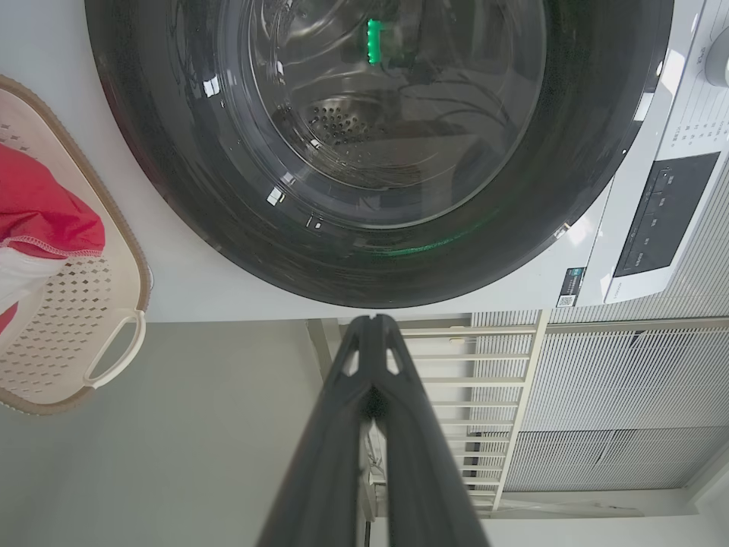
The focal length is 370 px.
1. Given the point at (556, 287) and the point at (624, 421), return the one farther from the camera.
the point at (624, 421)
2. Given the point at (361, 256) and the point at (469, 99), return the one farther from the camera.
the point at (361, 256)
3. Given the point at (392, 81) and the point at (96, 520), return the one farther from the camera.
the point at (96, 520)
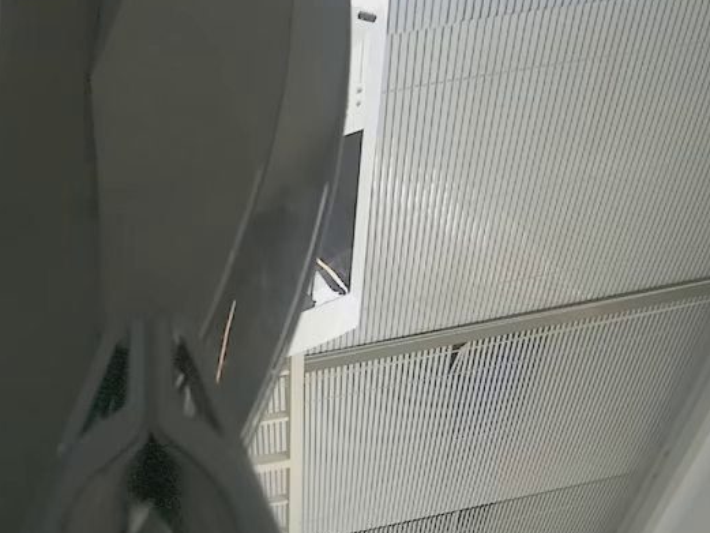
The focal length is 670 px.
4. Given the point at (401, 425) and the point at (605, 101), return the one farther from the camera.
the point at (401, 425)
